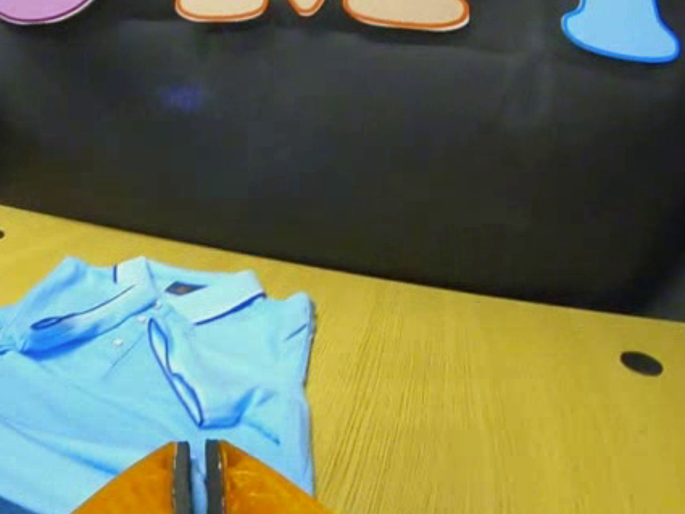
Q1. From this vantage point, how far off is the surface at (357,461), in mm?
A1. 326 millimetres

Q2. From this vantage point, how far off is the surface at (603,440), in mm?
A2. 366 millimetres

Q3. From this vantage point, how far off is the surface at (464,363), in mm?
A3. 476 millimetres

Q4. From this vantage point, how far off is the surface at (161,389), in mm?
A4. 370 millimetres

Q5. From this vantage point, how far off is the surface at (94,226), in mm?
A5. 703 millimetres

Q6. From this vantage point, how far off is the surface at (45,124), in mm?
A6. 640 millimetres

